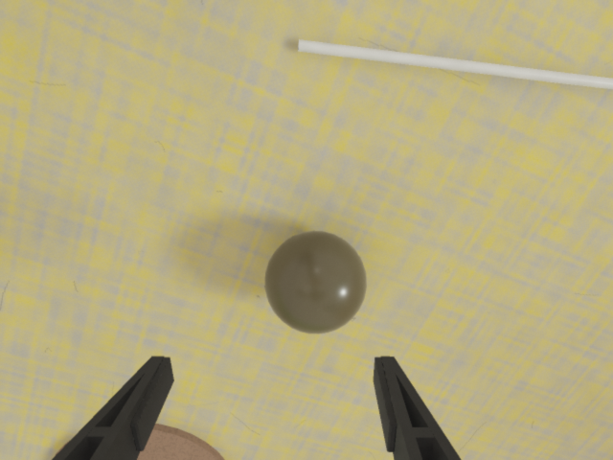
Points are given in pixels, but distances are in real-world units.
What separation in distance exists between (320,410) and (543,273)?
0.129 meters

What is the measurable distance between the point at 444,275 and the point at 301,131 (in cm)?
9.2

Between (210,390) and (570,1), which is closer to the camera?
(570,1)

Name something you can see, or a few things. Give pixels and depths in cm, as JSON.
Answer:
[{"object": "ball", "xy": [315, 282], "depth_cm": 13.4}]

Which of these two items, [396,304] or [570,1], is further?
[396,304]

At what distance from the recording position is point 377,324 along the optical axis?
0.613 ft

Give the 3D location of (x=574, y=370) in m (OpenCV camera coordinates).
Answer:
(0.140, 0.073, 0.204)

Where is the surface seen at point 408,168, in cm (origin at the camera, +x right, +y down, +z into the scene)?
(4.1, -2.5, 15.9)

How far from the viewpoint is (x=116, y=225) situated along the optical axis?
16.2 centimetres

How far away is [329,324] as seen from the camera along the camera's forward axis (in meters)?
0.140

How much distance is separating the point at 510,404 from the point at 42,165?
250 millimetres

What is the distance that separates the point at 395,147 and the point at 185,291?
0.110 metres

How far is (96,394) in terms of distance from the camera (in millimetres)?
194

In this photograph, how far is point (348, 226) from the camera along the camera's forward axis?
0.167m

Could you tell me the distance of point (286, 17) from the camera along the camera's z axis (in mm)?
137

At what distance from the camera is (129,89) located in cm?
14.3

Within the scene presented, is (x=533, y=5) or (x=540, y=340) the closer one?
(x=533, y=5)

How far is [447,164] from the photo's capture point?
0.159 meters
